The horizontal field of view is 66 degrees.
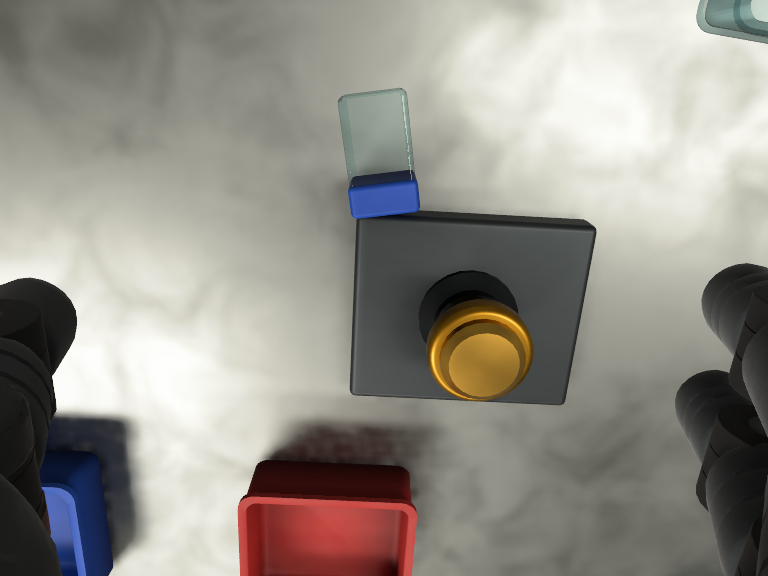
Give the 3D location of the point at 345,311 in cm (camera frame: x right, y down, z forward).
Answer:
(-2.5, 1.5, 37.8)

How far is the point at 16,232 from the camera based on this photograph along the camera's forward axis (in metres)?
0.360

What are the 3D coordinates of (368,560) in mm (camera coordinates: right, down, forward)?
(-12, 207, 446)

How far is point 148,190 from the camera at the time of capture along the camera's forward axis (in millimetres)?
351

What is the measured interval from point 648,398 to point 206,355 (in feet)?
0.986

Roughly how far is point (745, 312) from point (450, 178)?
234 millimetres

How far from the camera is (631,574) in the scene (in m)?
0.455

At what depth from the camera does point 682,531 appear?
0.440m

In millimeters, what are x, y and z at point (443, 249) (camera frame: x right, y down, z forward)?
(35, -22, 341)

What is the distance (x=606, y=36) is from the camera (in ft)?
1.056

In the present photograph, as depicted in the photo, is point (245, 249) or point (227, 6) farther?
point (245, 249)

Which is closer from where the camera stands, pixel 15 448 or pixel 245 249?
pixel 15 448

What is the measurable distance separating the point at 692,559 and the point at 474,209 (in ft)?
1.075

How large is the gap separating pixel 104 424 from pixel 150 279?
4.60 inches

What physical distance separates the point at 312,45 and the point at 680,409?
0.866 ft

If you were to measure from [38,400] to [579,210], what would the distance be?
1.031ft

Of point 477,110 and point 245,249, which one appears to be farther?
point 245,249

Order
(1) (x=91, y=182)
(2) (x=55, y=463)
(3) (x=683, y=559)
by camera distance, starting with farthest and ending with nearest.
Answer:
1. (3) (x=683, y=559)
2. (2) (x=55, y=463)
3. (1) (x=91, y=182)

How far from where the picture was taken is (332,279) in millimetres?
371

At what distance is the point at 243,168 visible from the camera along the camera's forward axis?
1.138ft

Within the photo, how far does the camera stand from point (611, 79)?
12.97 inches

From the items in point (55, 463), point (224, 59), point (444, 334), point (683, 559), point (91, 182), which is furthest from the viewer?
point (683, 559)

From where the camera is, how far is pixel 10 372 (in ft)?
0.348
